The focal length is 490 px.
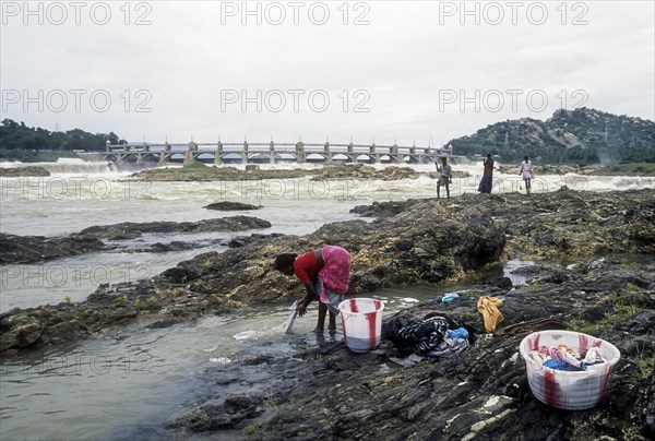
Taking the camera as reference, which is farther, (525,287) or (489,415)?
(525,287)

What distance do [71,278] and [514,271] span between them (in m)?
8.92

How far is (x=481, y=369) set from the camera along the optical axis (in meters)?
3.71

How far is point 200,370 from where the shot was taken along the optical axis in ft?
18.2

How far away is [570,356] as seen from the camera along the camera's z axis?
3002 millimetres

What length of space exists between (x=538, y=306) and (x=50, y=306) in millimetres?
6768

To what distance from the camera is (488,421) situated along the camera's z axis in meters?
3.02

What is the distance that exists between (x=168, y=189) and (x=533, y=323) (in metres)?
36.3

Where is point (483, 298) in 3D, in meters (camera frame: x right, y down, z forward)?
(1.68, 0.84, 5.34)

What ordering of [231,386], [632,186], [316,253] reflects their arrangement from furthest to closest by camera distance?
[632,186] → [316,253] → [231,386]

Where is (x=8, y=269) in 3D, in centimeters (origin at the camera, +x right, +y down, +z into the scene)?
(-724, 110, 1120)

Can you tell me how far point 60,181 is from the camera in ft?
149

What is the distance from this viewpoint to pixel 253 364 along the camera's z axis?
552cm

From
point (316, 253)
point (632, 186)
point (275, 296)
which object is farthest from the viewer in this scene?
point (632, 186)

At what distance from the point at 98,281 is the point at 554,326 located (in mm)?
8731

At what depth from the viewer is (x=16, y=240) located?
42.1 feet

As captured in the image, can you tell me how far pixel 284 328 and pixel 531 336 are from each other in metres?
3.69

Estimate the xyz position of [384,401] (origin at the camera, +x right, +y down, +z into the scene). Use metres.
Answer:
(0.45, 1.42, 3.88)

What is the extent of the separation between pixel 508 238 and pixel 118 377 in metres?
9.93

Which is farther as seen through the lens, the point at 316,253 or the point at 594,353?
the point at 316,253

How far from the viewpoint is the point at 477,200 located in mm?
17812

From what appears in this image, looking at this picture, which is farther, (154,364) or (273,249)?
(273,249)

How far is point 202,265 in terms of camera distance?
9.45 metres
